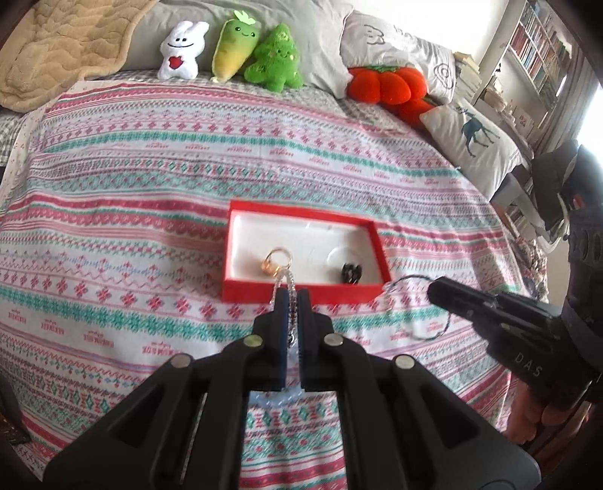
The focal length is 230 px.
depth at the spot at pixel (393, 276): 310 mm
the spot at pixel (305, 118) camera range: 428 mm
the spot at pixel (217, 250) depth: 263 mm
